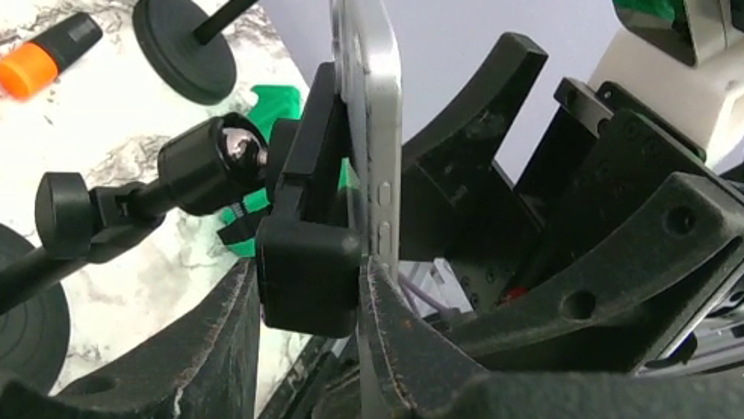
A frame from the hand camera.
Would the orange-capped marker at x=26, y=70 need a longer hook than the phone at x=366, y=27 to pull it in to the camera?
Yes
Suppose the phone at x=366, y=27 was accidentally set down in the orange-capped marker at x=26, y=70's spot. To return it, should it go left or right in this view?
Right
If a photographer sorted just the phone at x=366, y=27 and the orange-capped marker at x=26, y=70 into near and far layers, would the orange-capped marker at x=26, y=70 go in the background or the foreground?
The background
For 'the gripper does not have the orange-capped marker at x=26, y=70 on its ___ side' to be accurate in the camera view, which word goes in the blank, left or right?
Right
